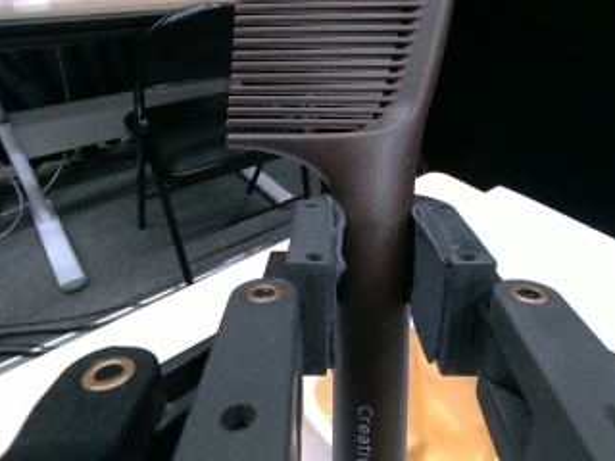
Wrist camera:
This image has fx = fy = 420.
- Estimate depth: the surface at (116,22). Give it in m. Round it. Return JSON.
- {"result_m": 0.82}
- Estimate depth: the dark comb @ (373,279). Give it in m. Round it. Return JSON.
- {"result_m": 0.10}
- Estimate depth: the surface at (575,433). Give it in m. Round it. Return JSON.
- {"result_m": 0.05}
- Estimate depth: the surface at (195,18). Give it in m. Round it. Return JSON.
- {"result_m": 0.81}
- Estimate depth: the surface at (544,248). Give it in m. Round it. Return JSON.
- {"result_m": 0.43}
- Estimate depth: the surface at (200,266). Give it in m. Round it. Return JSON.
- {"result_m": 1.33}
